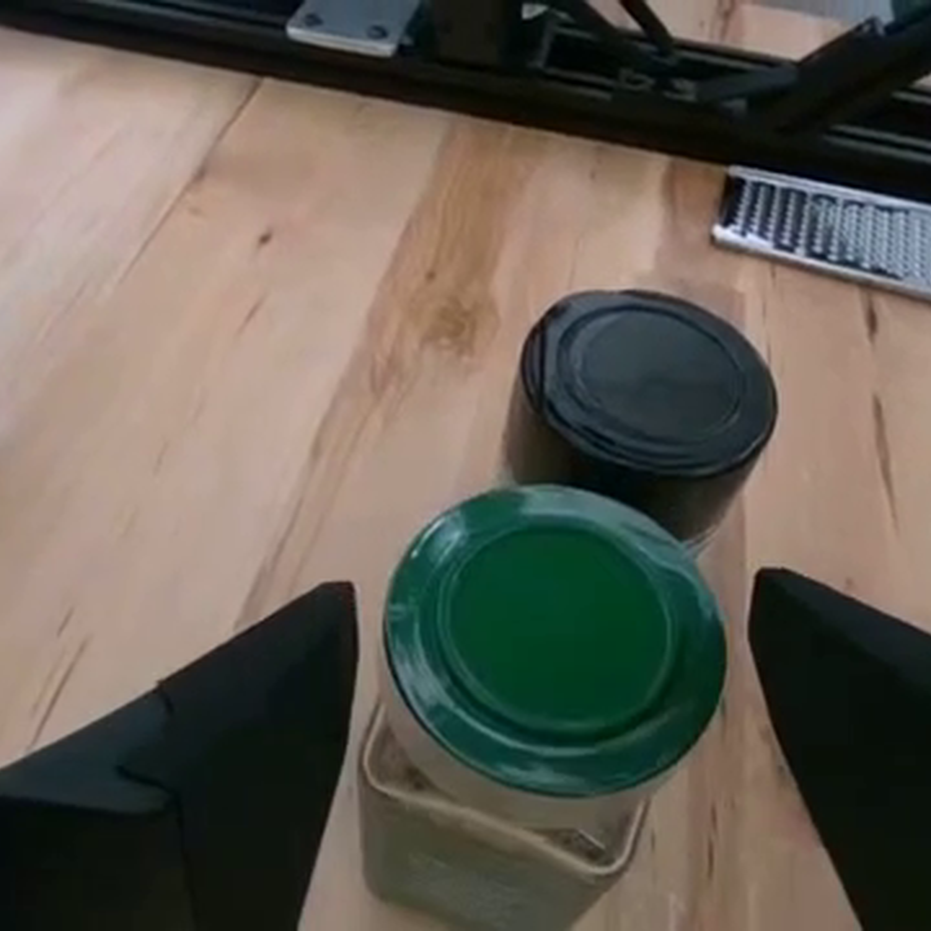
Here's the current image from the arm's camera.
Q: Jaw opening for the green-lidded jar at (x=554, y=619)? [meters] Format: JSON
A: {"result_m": 0.043}
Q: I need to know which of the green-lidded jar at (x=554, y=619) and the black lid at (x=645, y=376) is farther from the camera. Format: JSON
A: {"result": "black lid"}
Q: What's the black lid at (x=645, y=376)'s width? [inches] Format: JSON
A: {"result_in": 1.7}
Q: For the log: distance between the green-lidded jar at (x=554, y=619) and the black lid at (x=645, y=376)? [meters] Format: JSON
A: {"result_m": 0.052}
